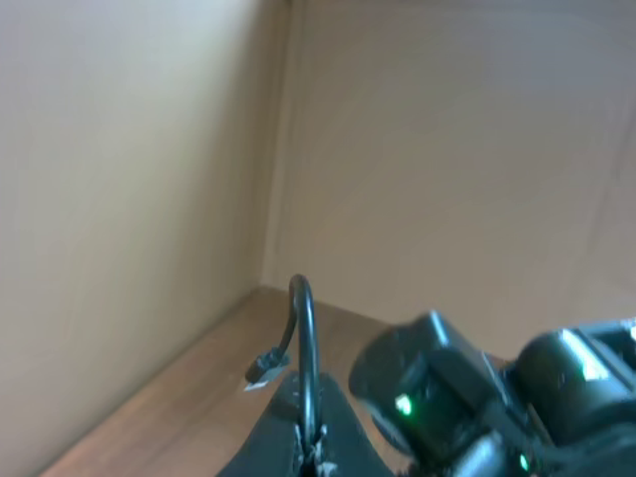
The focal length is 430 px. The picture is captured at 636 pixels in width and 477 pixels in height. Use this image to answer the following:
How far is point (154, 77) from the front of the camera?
1.822 ft

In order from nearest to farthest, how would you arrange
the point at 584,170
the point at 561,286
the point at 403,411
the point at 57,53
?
the point at 403,411 < the point at 57,53 < the point at 584,170 < the point at 561,286

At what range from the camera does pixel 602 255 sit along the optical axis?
0.793 meters

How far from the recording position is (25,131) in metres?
0.415

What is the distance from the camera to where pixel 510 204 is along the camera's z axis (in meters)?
0.823

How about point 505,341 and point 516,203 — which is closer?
point 516,203

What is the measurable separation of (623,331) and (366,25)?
0.732m

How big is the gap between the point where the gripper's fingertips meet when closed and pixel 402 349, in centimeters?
16.6

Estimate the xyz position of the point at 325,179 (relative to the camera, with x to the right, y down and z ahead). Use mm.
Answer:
(16, -128, 938)

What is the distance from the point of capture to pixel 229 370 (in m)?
0.760

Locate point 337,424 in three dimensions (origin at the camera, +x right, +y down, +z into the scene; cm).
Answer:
(0.3, 2.9, 6.7)

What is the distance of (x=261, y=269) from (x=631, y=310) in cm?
77.2

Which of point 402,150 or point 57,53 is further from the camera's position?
point 402,150

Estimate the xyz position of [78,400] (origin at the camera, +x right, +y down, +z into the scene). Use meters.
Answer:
(-0.327, 0.222, 0.579)

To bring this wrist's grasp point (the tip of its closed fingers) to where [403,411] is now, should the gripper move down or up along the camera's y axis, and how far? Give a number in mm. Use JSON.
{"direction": "down", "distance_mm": 59}

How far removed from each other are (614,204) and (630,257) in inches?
4.12

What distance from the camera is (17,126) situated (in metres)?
0.407

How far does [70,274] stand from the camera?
0.514 m

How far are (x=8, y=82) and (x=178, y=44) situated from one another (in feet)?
0.808

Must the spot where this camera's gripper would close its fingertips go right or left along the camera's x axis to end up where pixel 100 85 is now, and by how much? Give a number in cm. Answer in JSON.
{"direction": "left", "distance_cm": 24.5}

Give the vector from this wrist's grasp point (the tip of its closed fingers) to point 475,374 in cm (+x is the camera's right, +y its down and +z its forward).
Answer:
(8.6, 3.9, 13.6)

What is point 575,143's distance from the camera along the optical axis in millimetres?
755

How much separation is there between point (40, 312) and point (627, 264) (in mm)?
935

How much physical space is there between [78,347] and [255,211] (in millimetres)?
469

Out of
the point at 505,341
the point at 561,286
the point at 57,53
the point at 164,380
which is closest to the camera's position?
the point at 57,53

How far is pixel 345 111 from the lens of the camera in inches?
34.55
